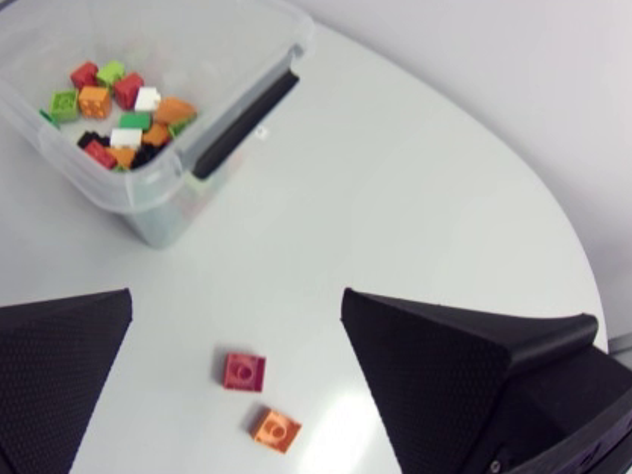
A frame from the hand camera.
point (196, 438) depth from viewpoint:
25.0 cm
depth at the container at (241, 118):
17.9 cm
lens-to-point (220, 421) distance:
26.2 cm
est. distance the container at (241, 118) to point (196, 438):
26.0 cm
